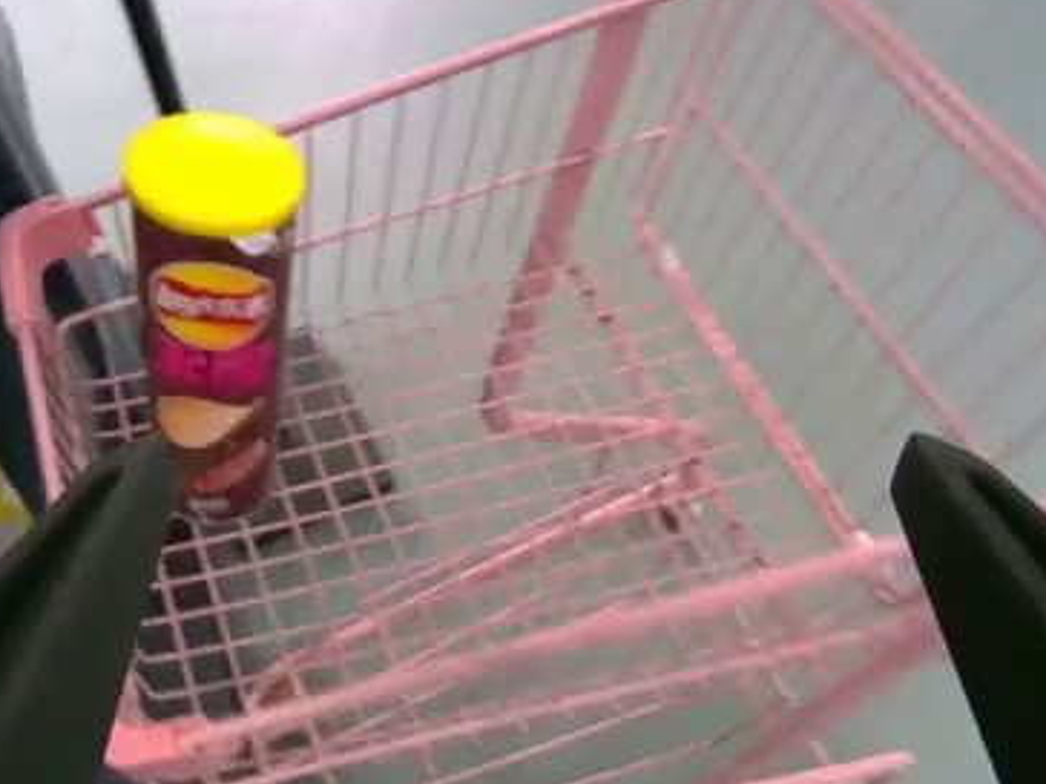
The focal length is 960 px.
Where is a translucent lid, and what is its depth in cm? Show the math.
Position in the image: (214, 170)
Opposite edges: (125, 175), (303, 175)
Apparent size = 303 - 125 = 178 px
Actual size ≈ 6.7 cm
Depth = focal length * actual size / apparent size = 960 * 6.7 / 178 = 36.1 cm
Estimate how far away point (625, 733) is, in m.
1.03
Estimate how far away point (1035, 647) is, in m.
0.10
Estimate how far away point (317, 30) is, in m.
1.73
